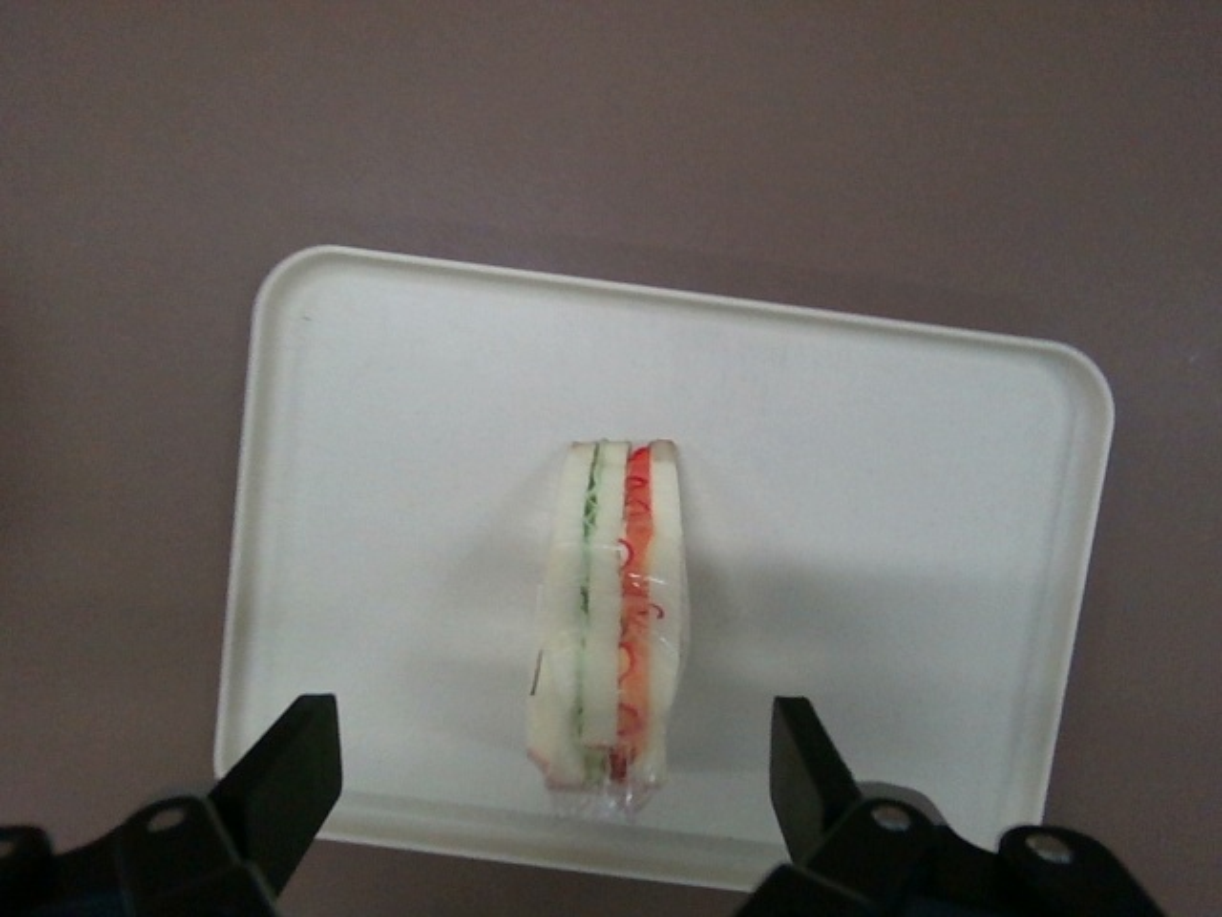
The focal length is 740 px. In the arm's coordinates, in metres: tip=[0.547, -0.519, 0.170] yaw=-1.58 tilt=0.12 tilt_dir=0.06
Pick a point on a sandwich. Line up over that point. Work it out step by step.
Sandwich: at (613, 621)
Spot straight below the gripper: (580, 615)
Gap right in the picture ≈ 0.011 m
Gap up in the picture ≈ -0.002 m
Picture right, in the arm's axes = (cos(yaw), sin(yaw)) = (cos(-1.58), sin(-1.58)) = (-0.009, -1.000)
Picture up, in the arm's axes = (-sin(yaw), cos(yaw)) = (1.000, -0.009)
Move = gap right * picture right + gap up * picture up = 0.011 * (-0.009, -1.000) + (-0.002) * (1.000, -0.009) = (-0.002, -0.011) m
Goal = tip + move = (0.547, -0.519) + (-0.002, -0.011) = (0.545, -0.530) m
Length of the move = sqrt((-0.002)^2 + (-0.011)^2) = 0.011 m
Lined up to begin with (within 0.02 m)? 0.011 < 0.02, so yes
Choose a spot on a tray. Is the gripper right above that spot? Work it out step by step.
Tray: at (382, 423)
Spot straight below the gripper: (580, 615)
Gap right in the picture ≈ -0.091 m
Gap up in the picture ≈ 0.066 m
Picture right, in the arm's axes = (cos(yaw), sin(yaw)) = (cos(-1.58), sin(-1.58)) = (-0.009, -1.000)
Picture up, in the arm's axes = (-sin(yaw), cos(yaw)) = (1.000, -0.009)
Move = gap right * picture right + gap up * picture up = -0.091 * (-0.009, -1.000) + 0.066 * (1.000, -0.009) = (0.067, 0.090) m
Goal = tip + move = (0.547, -0.519) + (0.067, 0.090) = (0.614, -0.429) m
Length of the move = sqrt(0.067^2 + 0.090^2) = 0.112 m
Lined up (within 0.02 m)? 0.112 >= 0.02, so no
